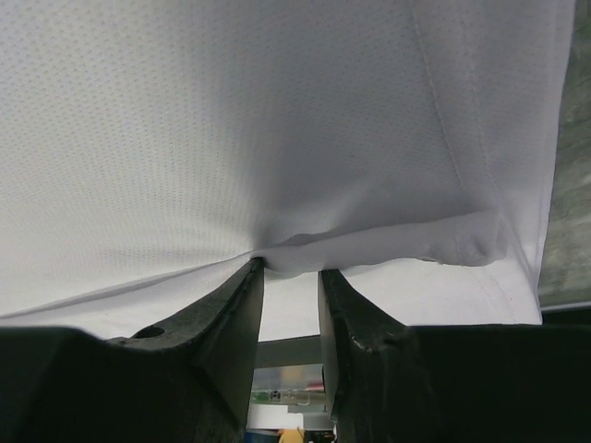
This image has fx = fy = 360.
Q: Depth check: which is nearer the camera, the surface at (476, 136) or the surface at (7, 216)?
A: surface at (476, 136)
Q: For this image, determine the depth of the surface at (166, 209). (in centimeters) Leave out the unit.
A: 11.4
Q: I want to know how far the surface at (160, 177) is from the camera. (in centimeters) Leave out the unit.
A: 10.0
Q: Estimate the distance from the camera to the surface at (84, 64). (in centimeters) Leave out the unit.
A: 6.8
Q: Say which is more distant from the camera: the surface at (468, 284) or the surface at (578, 320).
A: surface at (578, 320)
Q: What is the true 3D distance from the surface at (476, 136) to the surface at (7, 216)? (in centimeters) Leave out the unit.
A: 14.1
